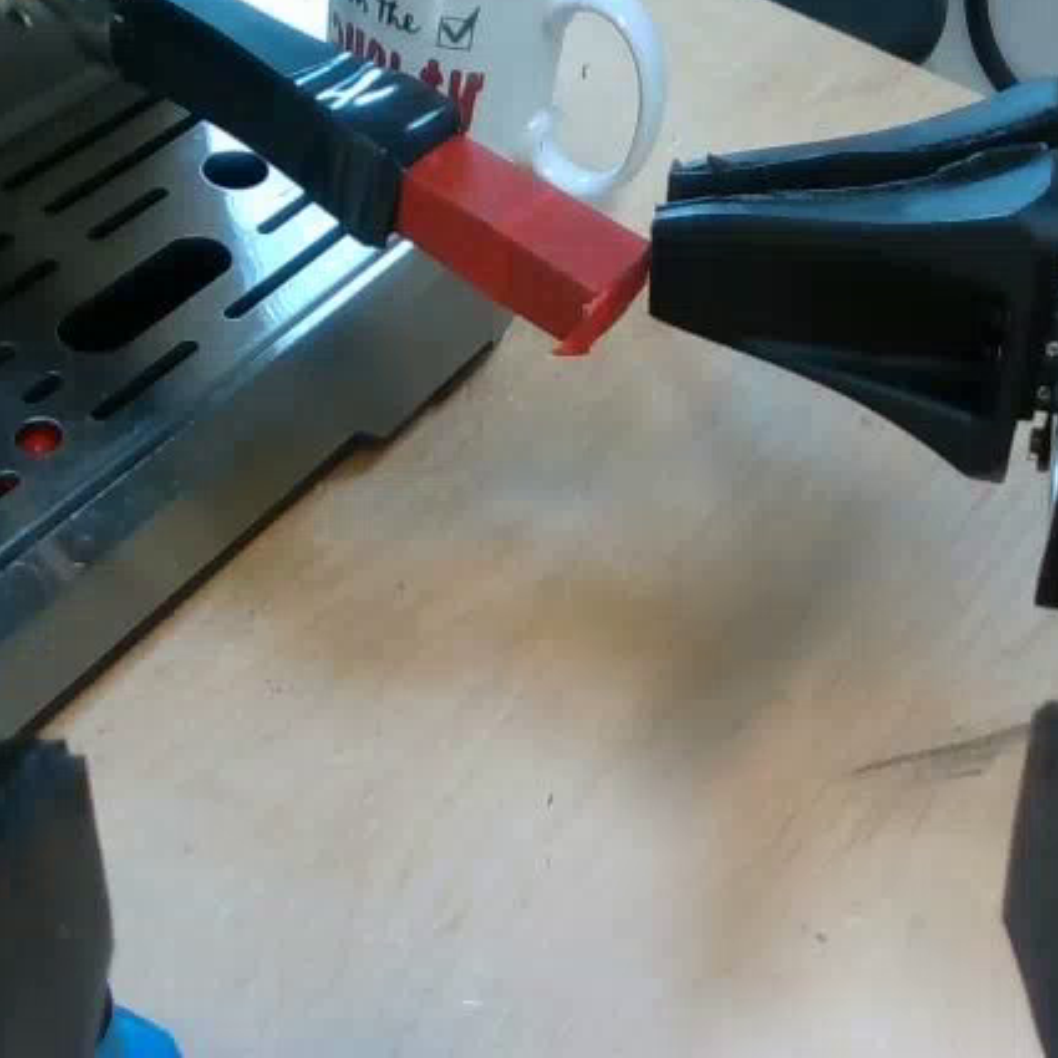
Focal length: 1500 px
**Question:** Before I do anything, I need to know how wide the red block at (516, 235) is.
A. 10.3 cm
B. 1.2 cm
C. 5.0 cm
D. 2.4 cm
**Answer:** D.

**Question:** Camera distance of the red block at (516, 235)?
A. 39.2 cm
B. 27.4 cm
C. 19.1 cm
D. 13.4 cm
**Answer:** B.

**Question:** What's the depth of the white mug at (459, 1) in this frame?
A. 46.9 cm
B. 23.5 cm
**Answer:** A.

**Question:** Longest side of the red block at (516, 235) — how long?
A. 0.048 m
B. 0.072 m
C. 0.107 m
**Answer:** A.

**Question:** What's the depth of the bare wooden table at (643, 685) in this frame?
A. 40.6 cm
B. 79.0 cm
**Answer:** A.

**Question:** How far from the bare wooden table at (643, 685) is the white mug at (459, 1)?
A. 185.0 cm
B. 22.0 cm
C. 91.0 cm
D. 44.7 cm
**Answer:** B.

